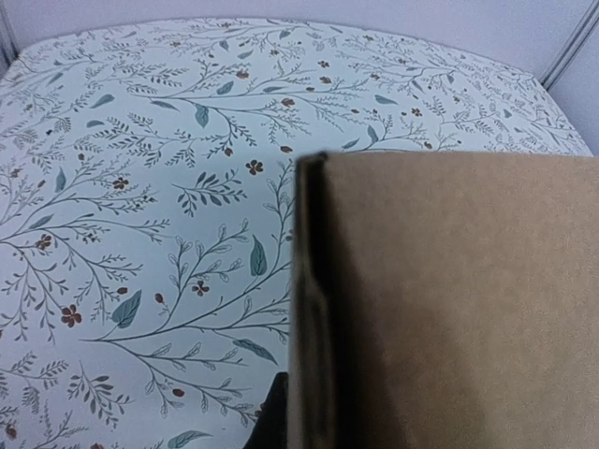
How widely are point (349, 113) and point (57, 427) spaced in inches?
16.44

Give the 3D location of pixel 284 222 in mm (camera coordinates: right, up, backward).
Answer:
(-10, -2, -271)

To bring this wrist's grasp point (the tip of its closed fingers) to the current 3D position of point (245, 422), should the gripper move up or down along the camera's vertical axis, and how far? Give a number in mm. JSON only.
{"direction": "down", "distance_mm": 86}

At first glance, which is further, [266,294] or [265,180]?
[265,180]

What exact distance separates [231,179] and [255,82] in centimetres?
15.0

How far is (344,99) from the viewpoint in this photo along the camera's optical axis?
1.213 ft

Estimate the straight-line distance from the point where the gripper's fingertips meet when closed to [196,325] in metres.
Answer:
0.145

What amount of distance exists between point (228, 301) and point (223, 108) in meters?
0.211

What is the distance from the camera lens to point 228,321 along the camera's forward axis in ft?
0.728

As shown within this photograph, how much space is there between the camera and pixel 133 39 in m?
0.383

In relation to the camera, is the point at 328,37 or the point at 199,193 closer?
the point at 199,193

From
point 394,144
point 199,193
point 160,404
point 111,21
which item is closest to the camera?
point 160,404

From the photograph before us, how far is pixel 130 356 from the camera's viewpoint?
0.195m

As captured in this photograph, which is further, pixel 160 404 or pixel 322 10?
pixel 322 10

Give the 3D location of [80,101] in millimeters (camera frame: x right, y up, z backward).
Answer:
(-260, 143, -308)

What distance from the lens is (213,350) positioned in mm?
210

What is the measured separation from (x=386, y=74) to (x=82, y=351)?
0.484 metres

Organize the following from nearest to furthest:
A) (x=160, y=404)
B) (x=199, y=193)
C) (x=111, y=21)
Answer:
(x=160, y=404) < (x=199, y=193) < (x=111, y=21)

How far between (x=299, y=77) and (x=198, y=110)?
5.45 inches

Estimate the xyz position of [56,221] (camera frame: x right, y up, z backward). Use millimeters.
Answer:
(-216, -1, -232)

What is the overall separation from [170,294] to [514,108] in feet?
1.991

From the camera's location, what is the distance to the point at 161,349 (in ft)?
0.664

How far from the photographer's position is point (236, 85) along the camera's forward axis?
0.353 meters

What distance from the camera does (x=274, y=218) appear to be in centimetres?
27.1

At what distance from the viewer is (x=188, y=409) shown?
185 millimetres

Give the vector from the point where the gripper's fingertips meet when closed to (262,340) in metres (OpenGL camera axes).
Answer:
(-0.025, -0.034, -0.127)

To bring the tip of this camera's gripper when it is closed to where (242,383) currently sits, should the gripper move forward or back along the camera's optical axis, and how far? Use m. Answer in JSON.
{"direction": "forward", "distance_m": 0.108}
